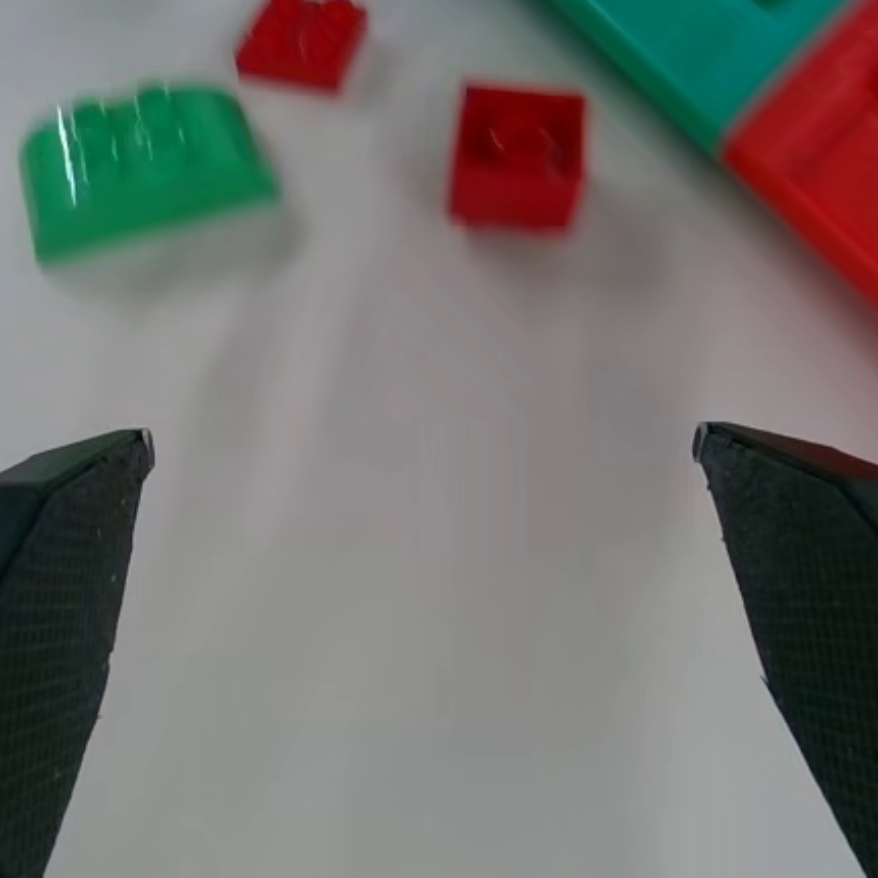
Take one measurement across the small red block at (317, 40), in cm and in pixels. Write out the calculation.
Real size ≈ 3.2 cm
Opposite edges: (251, 27), (357, 48)
Size in pixels = √((357 - 251)² + (48 - 27)²) = 108 px
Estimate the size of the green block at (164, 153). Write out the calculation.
Real size ≈ 6.0 cm
Opposite edges: (24, 192), (248, 130)
Size in pixels = √((248 - 24)² + (192 - 130)²) = 232 px
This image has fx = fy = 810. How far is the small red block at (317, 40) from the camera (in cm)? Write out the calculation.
Depth = focal length · real size / size in pixels = 810 · 3.2 / 108 = 24.0 cm
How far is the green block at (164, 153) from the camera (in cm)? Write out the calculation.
Depth = focal length · real size / size in pixels = 810 · 6.0 / 232 = 20.9 cm
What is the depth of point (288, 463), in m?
0.184
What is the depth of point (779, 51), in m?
0.184
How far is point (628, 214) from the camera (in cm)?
21.3
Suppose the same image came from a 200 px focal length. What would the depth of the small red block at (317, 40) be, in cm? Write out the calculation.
Depth = focal length · real size / size in pixels = 200 · 3.2 / 108 = 5.9 cm
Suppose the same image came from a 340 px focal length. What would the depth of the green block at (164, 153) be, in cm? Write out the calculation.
Depth = focal length · real size / size in pixels = 340 · 6.0 / 232 = 8.8 cm
